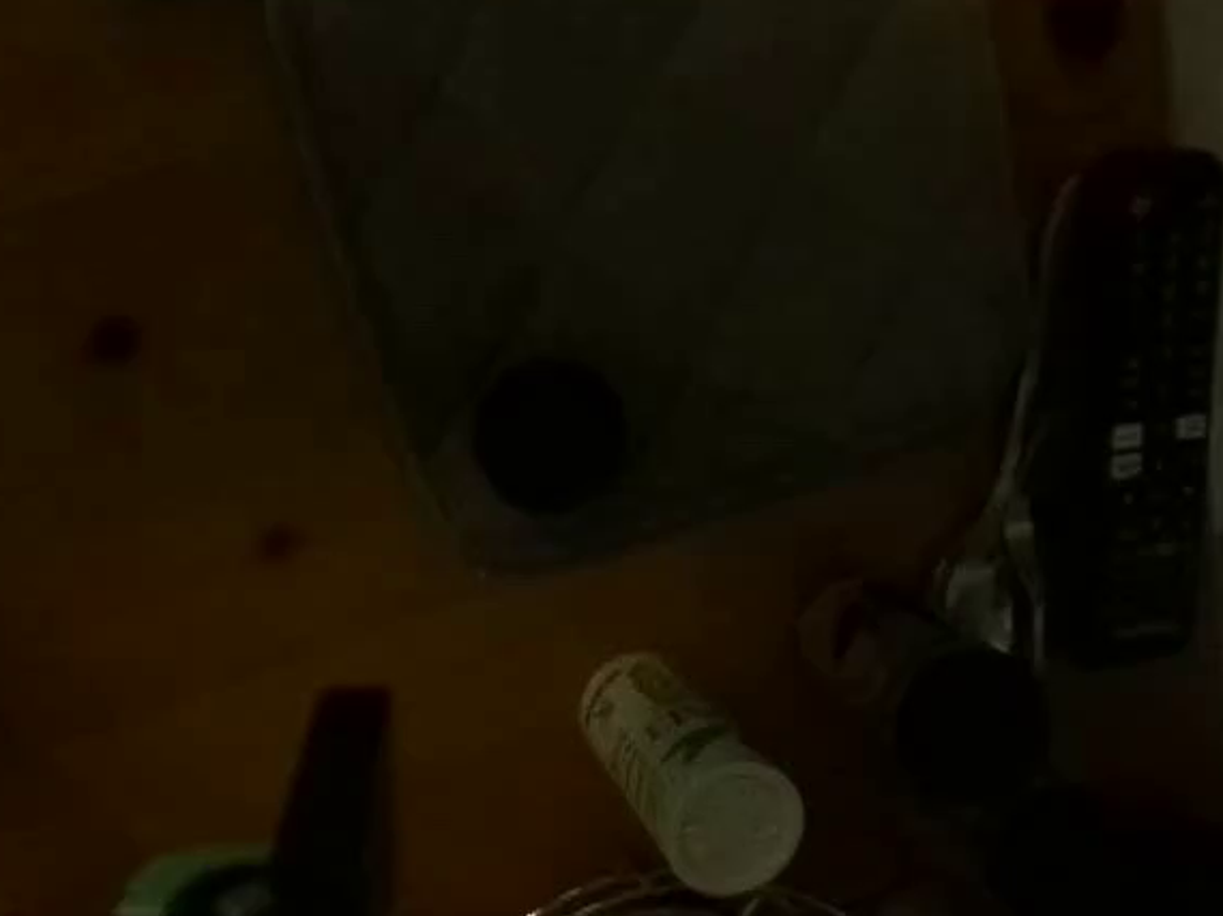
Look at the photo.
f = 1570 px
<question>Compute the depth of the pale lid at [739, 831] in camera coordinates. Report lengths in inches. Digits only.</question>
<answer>17.7</answer>
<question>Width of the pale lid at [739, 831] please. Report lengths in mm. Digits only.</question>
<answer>42</answer>
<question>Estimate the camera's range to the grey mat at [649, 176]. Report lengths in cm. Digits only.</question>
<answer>46.6</answer>
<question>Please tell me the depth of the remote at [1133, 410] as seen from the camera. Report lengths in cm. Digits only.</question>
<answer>52.7</answer>
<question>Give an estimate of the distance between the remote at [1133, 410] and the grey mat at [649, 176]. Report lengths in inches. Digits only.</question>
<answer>7.4</answer>
